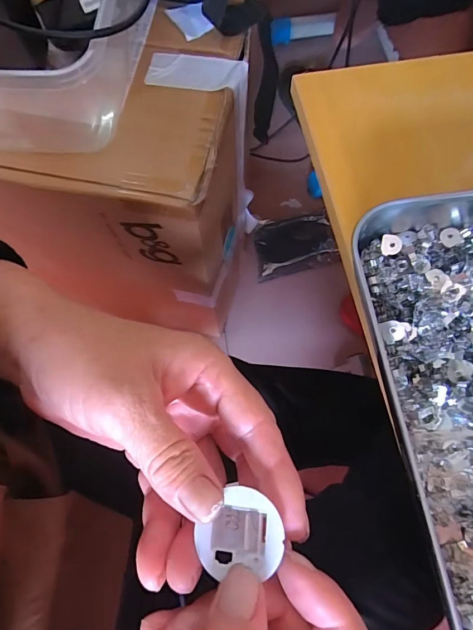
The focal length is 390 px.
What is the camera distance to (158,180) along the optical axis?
344 millimetres

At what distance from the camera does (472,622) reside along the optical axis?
0.586ft

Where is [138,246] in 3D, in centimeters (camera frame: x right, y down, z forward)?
(-10.6, -7.3, 41.9)

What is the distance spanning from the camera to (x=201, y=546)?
5.71 inches

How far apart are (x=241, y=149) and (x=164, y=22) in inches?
5.87

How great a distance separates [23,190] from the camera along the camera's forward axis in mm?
352

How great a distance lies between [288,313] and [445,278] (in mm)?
560

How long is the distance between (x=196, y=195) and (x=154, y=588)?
0.28m

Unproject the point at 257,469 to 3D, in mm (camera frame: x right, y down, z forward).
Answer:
(8, 62, 156)

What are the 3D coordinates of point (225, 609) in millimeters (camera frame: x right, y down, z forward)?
(-4, 96, 128)

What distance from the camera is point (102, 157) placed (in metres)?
0.34

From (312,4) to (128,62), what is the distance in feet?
3.32

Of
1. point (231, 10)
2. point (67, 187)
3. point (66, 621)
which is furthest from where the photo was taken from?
point (231, 10)

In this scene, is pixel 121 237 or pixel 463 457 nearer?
pixel 463 457

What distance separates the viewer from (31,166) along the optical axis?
1.134 feet

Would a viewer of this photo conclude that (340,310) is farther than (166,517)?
Yes

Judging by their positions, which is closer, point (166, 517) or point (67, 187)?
point (166, 517)

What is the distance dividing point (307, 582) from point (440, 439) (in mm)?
121

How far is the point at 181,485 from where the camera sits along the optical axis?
0.463 ft

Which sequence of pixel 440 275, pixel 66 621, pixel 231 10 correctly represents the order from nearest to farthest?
pixel 66 621 < pixel 440 275 < pixel 231 10

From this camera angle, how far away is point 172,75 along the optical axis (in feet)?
1.27

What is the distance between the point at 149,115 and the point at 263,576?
0.38 metres

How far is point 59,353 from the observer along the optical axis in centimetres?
14.7
